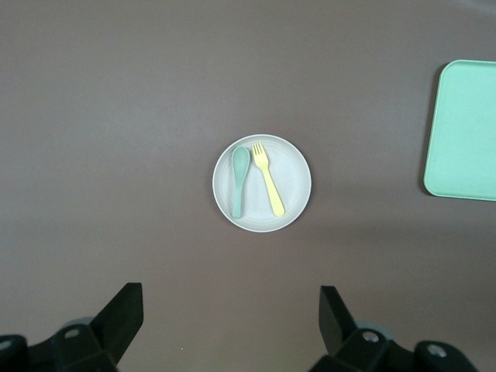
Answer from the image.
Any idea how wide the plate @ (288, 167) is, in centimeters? 20.2
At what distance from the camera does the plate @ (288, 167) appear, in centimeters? 62.1
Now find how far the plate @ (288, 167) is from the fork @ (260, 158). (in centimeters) 6.1
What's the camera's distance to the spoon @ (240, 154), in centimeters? 61.0
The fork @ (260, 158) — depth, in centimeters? 61.1
